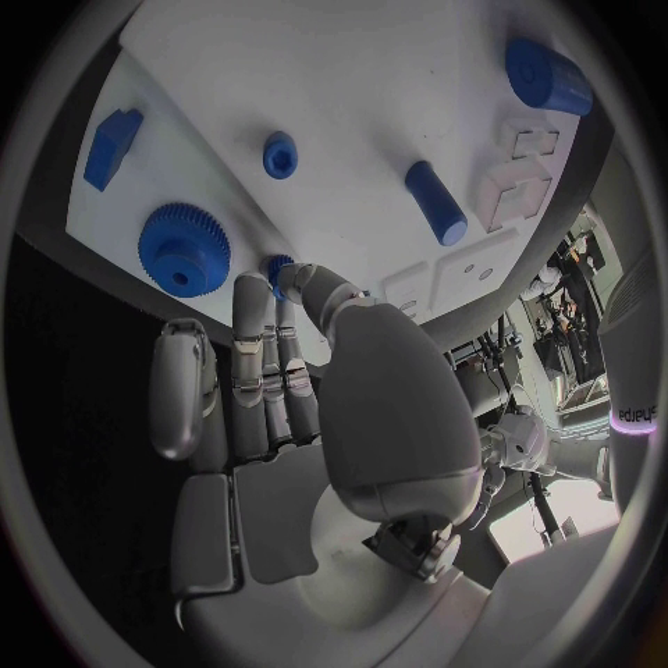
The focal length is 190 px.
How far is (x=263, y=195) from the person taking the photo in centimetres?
7.5

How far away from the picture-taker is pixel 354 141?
64 millimetres

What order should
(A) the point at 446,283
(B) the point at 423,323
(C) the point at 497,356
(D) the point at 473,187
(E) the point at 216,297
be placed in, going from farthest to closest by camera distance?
(C) the point at 497,356, (B) the point at 423,323, (A) the point at 446,283, (E) the point at 216,297, (D) the point at 473,187

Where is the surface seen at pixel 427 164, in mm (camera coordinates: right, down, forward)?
(52, -70, 74)

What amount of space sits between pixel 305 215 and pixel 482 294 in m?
0.328

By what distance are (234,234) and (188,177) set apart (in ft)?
0.133

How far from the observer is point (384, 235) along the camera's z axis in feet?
0.408

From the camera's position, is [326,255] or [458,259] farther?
[458,259]

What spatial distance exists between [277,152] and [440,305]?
0.904ft

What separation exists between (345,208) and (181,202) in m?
0.090

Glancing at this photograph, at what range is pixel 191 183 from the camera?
2.66 inches

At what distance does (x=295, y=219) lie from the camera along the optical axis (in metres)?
0.091

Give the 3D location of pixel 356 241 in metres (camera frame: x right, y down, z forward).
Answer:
(0.019, -0.048, 0.117)

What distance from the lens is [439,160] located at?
0.074 m

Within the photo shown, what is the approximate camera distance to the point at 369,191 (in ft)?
0.283

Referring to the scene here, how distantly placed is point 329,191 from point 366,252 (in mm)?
64

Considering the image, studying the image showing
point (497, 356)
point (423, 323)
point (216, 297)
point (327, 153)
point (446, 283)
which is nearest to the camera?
point (327, 153)

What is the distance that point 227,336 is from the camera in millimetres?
189

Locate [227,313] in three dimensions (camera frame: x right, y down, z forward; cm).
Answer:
(-9.6, -1.5, 16.2)

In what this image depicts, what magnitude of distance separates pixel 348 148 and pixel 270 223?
0.059 metres

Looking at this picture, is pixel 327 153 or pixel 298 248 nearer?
pixel 327 153

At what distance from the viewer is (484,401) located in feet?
3.742

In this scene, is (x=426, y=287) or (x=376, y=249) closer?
(x=376, y=249)
